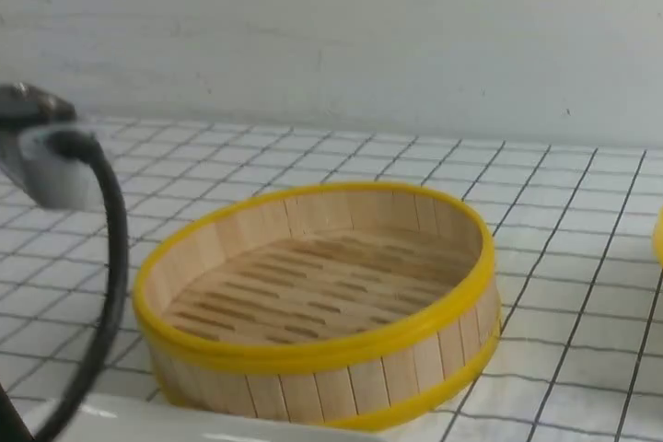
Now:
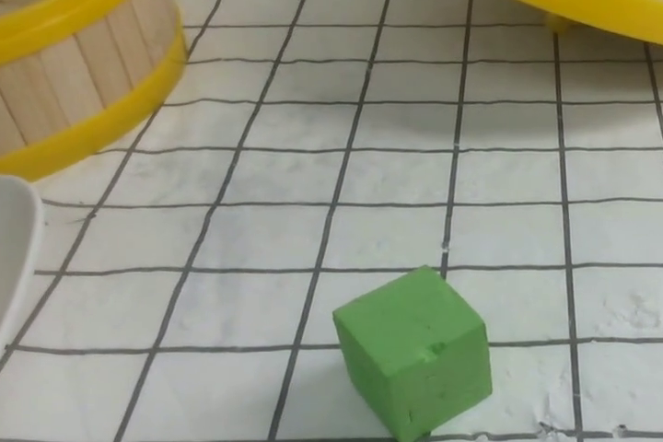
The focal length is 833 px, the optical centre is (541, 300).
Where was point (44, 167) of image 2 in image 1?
[397, 420]
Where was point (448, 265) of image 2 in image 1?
out of view
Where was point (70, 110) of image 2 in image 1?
[422, 382]
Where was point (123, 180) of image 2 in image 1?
[450, 439]
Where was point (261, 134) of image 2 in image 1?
[552, 412]
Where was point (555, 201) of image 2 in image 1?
out of view
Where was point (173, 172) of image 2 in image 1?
[486, 437]
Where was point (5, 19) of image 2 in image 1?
[398, 322]
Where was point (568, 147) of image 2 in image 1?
out of view
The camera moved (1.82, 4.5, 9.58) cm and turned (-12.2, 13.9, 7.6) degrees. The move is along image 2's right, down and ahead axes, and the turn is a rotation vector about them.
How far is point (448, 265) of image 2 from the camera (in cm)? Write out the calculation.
Match in image 1: out of view, so can't triangulate
Estimated depth ≈ 32.1 cm
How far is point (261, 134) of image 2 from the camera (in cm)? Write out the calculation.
Match in image 1: (552, 412)
Lens distortion: small
Without the rotation = (552, 412) rotated by (12.2, -13.9, -7.6) degrees = (350, 245)
Parallax in y = 245 - 134 = 111 px
Pixels from centre = 245 - 300 = -55 px
Depth = (focal length * move down - pixels from centre * move ahead) / parallax = (833 * 4.5 - (-55) * 9.58) / 111 = (3748.5 - (-526.9)) / 111 = 4275.4 / 111 = 38.5 cm
